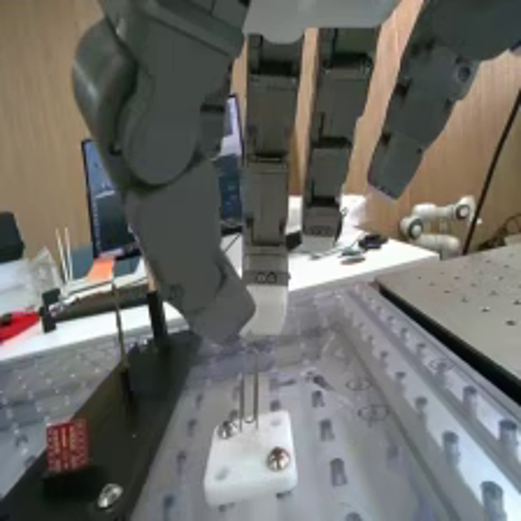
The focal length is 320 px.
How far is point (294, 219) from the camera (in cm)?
104.7
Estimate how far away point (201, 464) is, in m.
0.154
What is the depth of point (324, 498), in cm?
12.4
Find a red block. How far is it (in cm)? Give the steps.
Location: (66, 445)
Opposite edges: (47, 446), (87, 446)
Size in pixels = 87 − 47 = 40 px
Real size ≈ 1.9 cm
Distance from the camera = focal length × real size ÷ size in pixels = 320 × 1.9 ÷ 40 = 15.2 cm
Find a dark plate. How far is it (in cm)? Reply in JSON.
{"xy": [145, 408], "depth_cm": 19.8}
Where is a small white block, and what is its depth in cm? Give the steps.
Location: (250, 464)
Opposite edges: (208, 466), (295, 448)
Size in pixels = √((295 − 208)² + (466 − 448)²) = 89 px
Real size ≈ 3.9 cm
Distance from the camera = focal length × real size ÷ size in pixels = 320 × 3.9 ÷ 89 = 14.0 cm
